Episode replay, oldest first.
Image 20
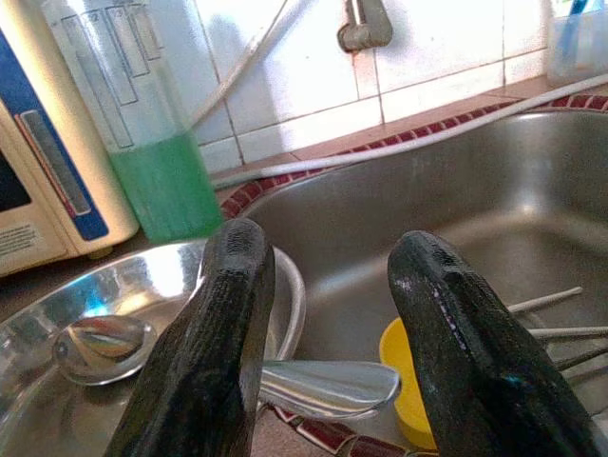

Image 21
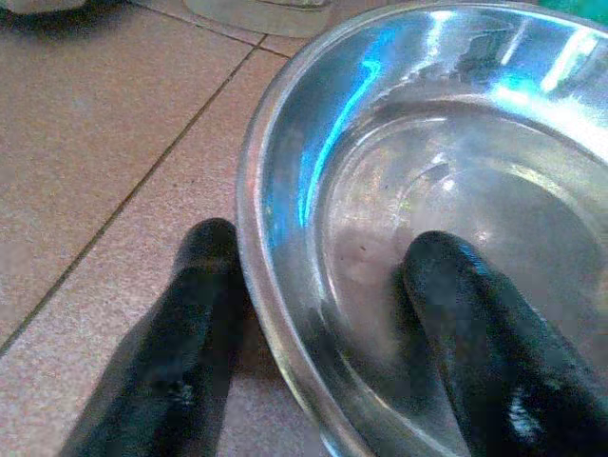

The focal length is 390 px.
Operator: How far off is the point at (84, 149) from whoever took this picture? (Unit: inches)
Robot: 5.1
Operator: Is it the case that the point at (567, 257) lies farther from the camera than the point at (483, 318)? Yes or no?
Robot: Yes.
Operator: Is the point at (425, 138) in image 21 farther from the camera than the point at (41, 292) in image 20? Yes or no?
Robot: No.
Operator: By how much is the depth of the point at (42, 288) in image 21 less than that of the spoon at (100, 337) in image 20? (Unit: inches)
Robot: 3.3
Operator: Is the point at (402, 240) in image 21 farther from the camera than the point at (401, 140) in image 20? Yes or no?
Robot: No.
